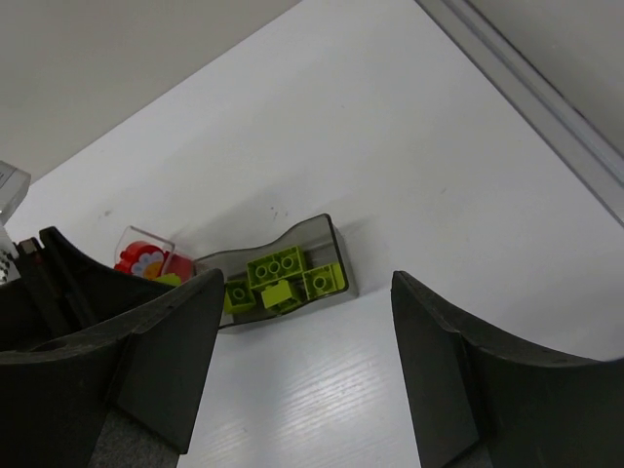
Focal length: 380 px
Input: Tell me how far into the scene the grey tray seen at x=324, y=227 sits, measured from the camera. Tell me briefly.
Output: Roughly 40.2 cm from the viewpoint.
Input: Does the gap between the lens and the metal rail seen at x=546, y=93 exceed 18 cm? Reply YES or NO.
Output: YES
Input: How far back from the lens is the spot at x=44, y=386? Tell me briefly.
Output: About 5.6 cm.
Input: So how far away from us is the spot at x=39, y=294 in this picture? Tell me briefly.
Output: About 25.7 cm from the camera.
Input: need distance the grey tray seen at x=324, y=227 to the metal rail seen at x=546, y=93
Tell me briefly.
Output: My estimate is 28.8 cm.
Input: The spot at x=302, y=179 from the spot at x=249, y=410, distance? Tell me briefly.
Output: Just about 26.9 cm.
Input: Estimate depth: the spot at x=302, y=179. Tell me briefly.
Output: Somewhere near 47.3 cm.
